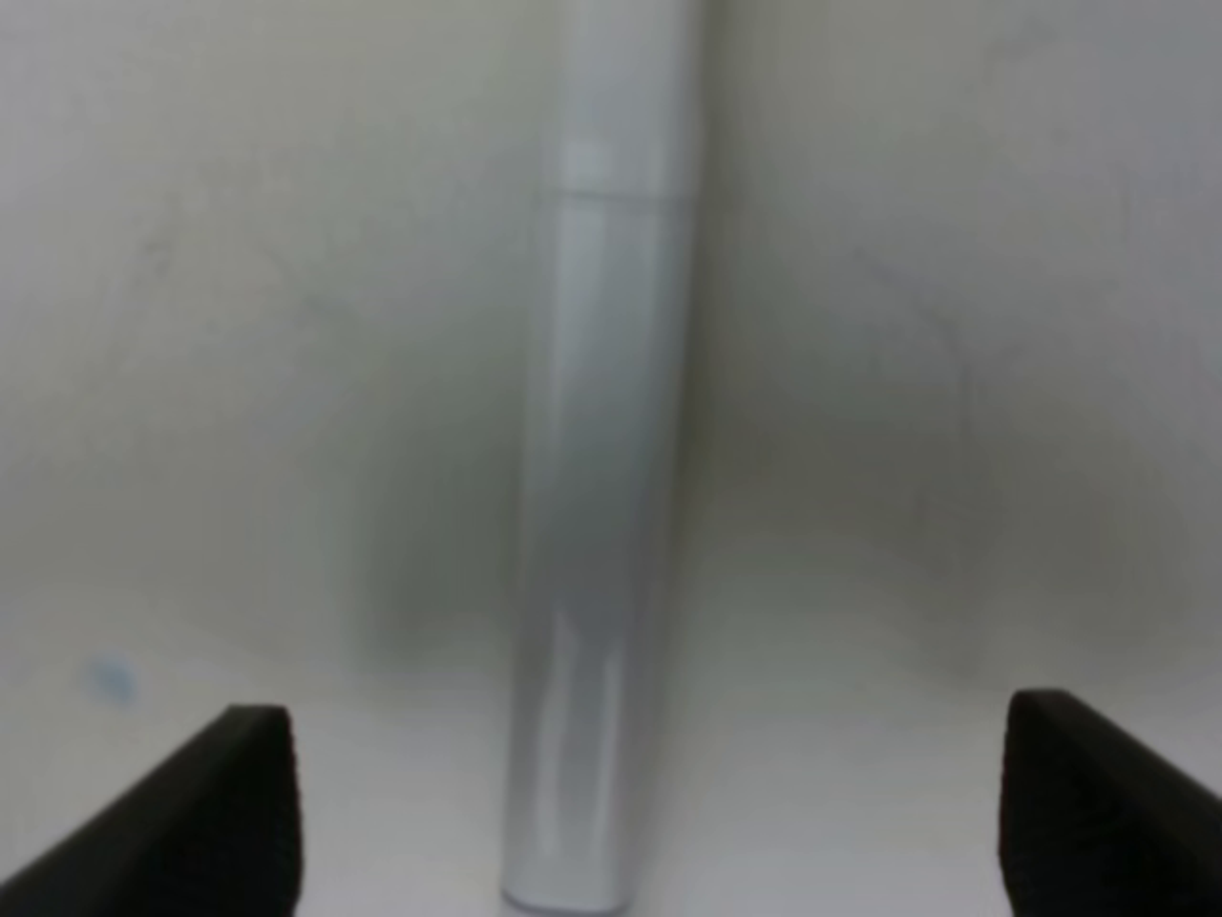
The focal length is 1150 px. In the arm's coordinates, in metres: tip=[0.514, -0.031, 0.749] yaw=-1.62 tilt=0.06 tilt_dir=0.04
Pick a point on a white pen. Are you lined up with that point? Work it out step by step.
White pen: at (600, 478)
Where the gripper would land: (648, 659)
Offset right in the picture ~ -0.006 m
Offset up in the picture ~ 0.023 m
Picture right, in the arm's axes = (cos(yaw), sin(yaw)) = (cos(-1.62), sin(-1.62)) = (-0.049, -0.999)
Picture up, in the arm's axes = (-sin(yaw), cos(yaw)) = (0.999, -0.049)
Move = offset right * picture right + offset up * picture up = -0.006 * (-0.049, -0.999) + 0.023 * (0.999, -0.049) = (0.023, 0.005) m
New position = tip + move = (0.514, -0.031) + (0.023, 0.005) = (0.537, -0.026) m
Length of the move = sqrt(0.023**2 + 0.005**2) = 0.024 m
Lined up (within 0.02 m)? 0.024 >= 0.02, so no
